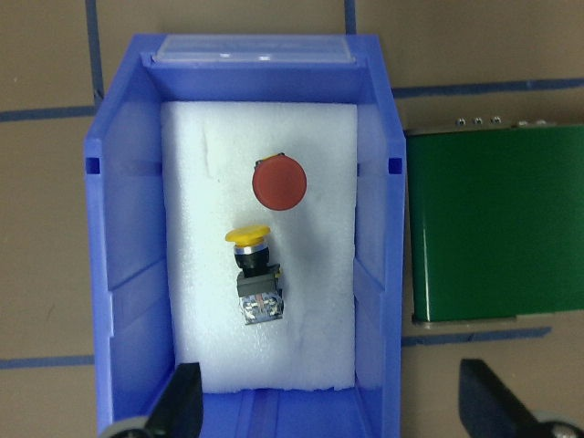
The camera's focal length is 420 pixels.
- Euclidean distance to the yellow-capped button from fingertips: 7.6 in.
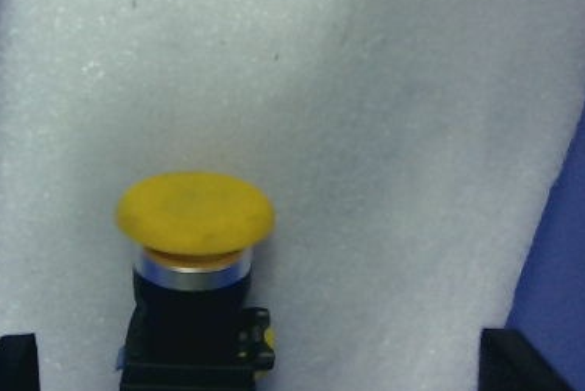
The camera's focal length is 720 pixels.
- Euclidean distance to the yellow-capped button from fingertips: 1.4 in.
